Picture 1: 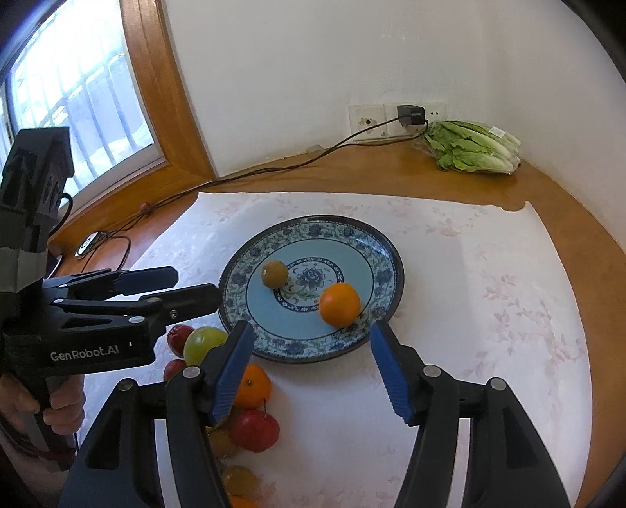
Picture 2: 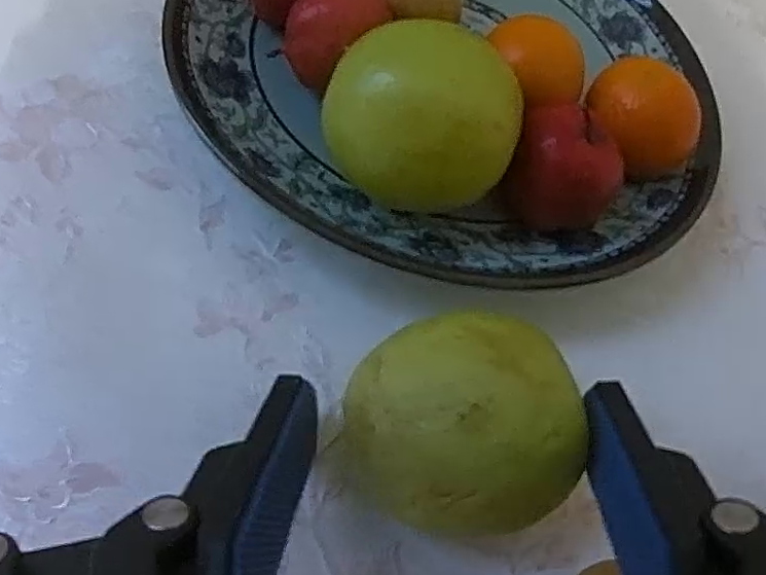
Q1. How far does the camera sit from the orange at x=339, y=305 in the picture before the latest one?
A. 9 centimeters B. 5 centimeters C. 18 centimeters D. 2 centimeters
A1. C

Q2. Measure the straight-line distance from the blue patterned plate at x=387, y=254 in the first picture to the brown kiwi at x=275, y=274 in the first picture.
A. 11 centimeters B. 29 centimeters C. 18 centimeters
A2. A

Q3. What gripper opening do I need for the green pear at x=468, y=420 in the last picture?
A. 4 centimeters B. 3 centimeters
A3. A

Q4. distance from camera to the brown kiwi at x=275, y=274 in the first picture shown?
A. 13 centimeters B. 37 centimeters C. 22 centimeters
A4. C

